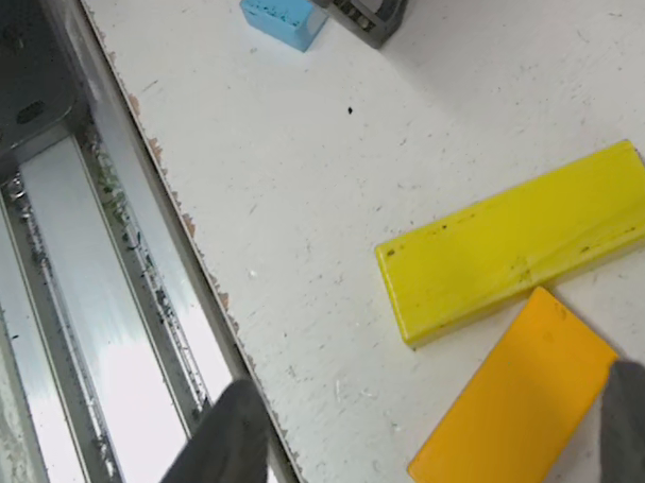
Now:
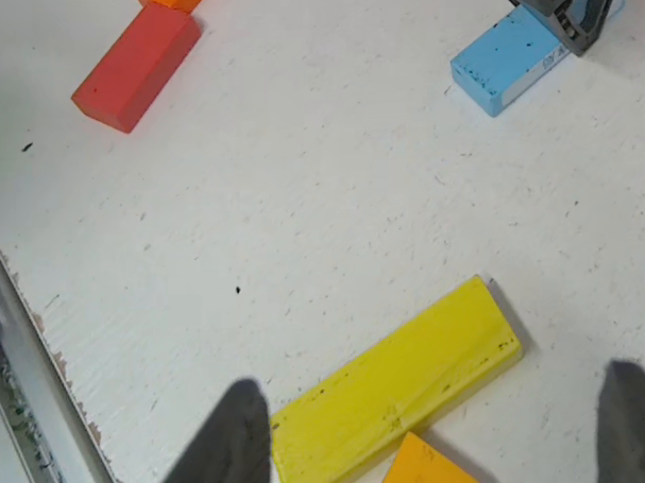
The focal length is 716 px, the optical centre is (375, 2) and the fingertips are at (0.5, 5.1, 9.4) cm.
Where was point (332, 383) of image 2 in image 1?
[455, 221]
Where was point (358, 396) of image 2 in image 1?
[484, 239]
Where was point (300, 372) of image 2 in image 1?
[414, 206]
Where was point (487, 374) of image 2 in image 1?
[629, 244]
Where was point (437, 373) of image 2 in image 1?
[575, 232]
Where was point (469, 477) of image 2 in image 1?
[602, 344]
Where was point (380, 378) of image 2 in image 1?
[509, 226]
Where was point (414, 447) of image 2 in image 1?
[545, 303]
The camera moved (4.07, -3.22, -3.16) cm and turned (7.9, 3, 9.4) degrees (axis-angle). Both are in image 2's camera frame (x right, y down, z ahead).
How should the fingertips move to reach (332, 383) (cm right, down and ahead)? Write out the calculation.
Same point in image 1: (455, 221)
Lens distortion: small
Corrected for the turn = (455, 221) rotated by (-7.9, -3, -9.4) degrees = (465, 318)
Disparity in x = 465 - 332 = 133 px
Pixels from centre = 465 - 375 = 90 px
Depth = (focal length · move right - pixels from centre · move ahead) / disparity = (716 · 4.07 - 90 · (-3.16)) / 133 = (2914.12 - (-284.4)) / 133 = 3198.52 / 133 = 24.0 cm
Right of the camera ≈ -1.5 cm
Down from the camera ≈ 12.0 cm
Offset = (right, down, depth) - fingertips = (-1.5, 12.0, 24.0) - (0.5, 5.1, 9.4) = (-2.0, 6.9, 14.6) cm
Between the fingers? no
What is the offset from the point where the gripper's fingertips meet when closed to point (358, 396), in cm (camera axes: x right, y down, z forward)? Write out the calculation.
Same point in image 1: (484, 239)
Lens distortion: small
Corrected for the turn = (484, 239) rotated by (-7.9, -3, -9.4) degrees = (498, 332)
Disparity in x = 498 - 358 = 140 px
Pixels from centre = 498 - 375 = 123 px
Depth = (focal length · move right - pixels from centre · move ahead) / disparity = (716 · 4.07 - 123 · (-3.16)) / 140 = (2914.12 - (-388.68)) / 140 = 3302.8 / 140 = 23.6 cm
Right of the camera ≈ -0.6 cm
Down from the camera ≈ 12.1 cm
Offset = (right, down, depth) - fingertips = (-0.6, 12.1, 23.6) - (0.5, 5.1, 9.4) = (-1.1, 7.0, 14.2) cm
Between the fingers? no
